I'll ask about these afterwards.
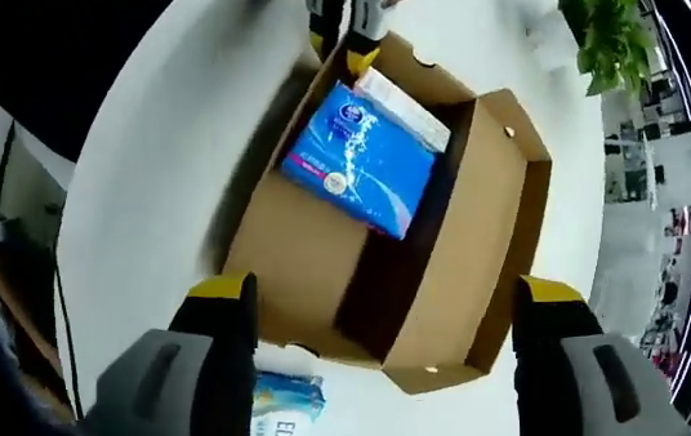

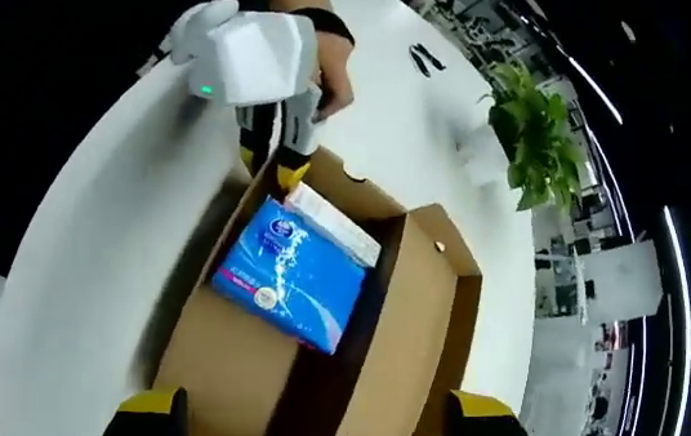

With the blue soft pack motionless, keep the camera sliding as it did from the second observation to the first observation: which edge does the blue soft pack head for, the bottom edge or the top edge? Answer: the top edge
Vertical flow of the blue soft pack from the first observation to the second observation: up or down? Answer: down
